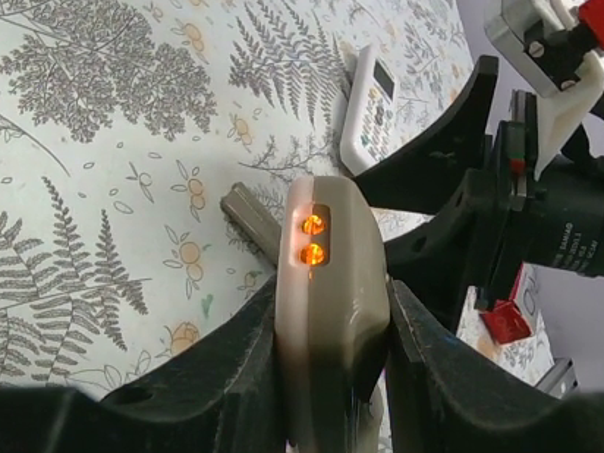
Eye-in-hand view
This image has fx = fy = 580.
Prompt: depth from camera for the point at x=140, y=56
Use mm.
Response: ~297 millimeters

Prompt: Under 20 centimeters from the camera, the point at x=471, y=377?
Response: Yes

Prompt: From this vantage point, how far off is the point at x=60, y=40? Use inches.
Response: ~10.3 inches

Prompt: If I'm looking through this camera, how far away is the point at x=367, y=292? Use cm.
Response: ~10.9 centimeters

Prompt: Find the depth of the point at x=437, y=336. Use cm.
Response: ~10.1 centimeters

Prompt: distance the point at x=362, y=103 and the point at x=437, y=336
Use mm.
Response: ~354 millimeters

